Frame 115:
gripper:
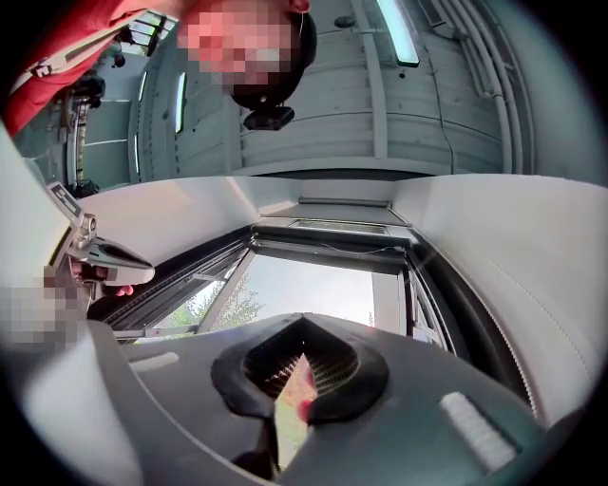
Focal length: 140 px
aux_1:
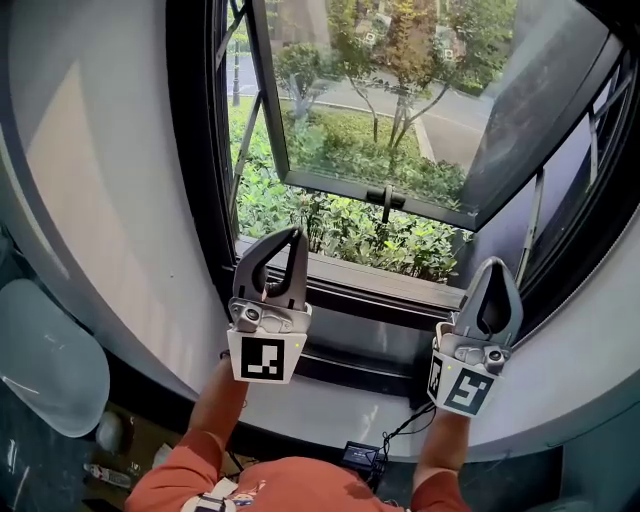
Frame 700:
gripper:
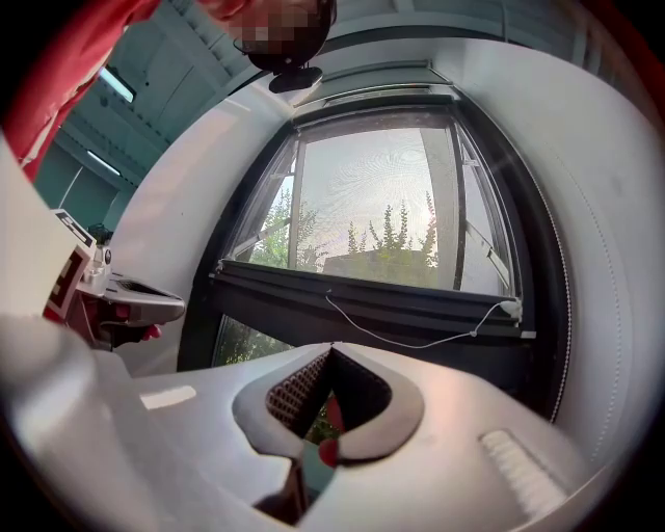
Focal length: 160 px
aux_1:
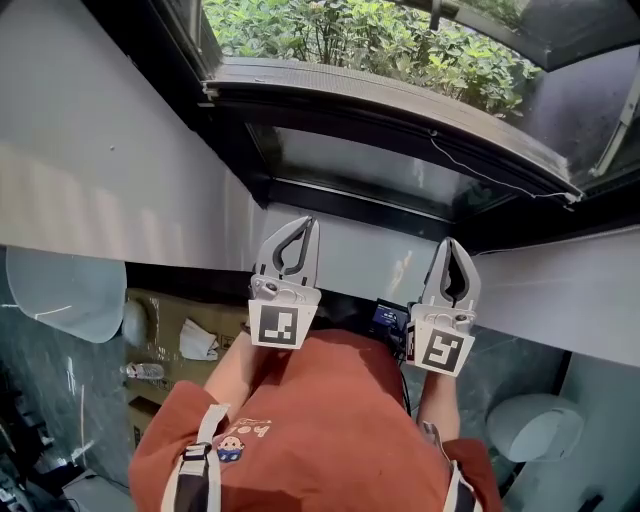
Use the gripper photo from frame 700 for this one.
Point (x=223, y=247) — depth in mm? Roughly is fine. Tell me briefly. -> I'd estimate 408 millimeters.
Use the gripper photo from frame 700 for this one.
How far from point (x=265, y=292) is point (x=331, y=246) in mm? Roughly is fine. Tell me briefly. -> The distance is about 409 millimeters.
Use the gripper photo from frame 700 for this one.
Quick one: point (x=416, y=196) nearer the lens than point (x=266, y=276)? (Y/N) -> N
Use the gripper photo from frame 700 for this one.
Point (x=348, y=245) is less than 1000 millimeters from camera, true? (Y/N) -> Y
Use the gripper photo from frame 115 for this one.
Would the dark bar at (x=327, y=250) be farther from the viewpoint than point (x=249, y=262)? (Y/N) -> N
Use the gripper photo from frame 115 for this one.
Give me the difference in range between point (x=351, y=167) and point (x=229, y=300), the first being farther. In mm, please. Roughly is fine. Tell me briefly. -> About 587 millimeters.
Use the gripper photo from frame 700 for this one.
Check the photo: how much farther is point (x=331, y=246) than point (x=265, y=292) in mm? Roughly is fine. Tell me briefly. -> Estimated 361 millimeters.
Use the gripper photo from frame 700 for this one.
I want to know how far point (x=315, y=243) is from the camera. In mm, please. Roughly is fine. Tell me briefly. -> Estimated at 687 millimeters.
